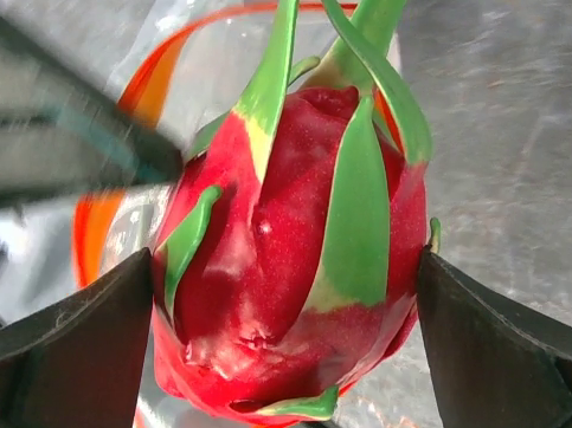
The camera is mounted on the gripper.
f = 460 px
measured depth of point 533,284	0.249 metres
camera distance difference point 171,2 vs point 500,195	0.118 metres
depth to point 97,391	0.101 metres
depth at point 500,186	0.251 metres
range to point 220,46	0.343 metres
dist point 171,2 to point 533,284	0.332 metres
